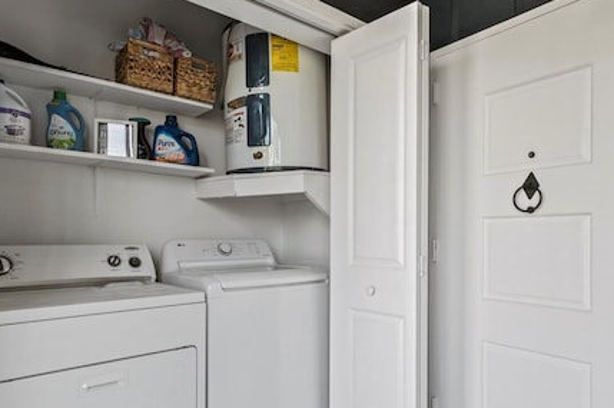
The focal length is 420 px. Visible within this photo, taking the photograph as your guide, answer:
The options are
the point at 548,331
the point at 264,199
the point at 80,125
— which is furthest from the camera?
the point at 264,199

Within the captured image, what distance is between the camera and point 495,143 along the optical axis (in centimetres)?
180

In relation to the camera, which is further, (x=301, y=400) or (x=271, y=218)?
(x=271, y=218)

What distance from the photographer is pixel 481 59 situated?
6.18 feet

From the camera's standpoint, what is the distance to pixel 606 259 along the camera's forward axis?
58.2 inches

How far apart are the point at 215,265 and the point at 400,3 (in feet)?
5.30

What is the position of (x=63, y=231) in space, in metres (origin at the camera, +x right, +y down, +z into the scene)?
(-1.12, 0.13, 1.91)

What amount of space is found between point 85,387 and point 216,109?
5.27 ft

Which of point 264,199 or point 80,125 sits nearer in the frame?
point 80,125

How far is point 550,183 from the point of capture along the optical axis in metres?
1.63

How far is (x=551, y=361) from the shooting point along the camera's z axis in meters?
1.58

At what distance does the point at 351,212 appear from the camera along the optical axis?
5.92 ft

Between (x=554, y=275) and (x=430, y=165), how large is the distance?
2.39ft

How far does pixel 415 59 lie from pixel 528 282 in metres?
0.98

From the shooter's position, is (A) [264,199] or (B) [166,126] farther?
(A) [264,199]

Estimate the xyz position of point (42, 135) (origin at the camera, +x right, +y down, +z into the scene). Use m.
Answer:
(-1.20, -0.30, 1.92)

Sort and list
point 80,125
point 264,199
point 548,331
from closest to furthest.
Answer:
1. point 548,331
2. point 80,125
3. point 264,199

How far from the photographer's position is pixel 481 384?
1.77 metres

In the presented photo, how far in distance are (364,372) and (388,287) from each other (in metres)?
0.40

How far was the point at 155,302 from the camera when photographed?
1.46 metres

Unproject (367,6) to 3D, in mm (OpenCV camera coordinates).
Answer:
(270, -883, 1988)

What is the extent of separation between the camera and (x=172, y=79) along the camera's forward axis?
6.63ft

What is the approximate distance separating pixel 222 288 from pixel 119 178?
34.0 inches
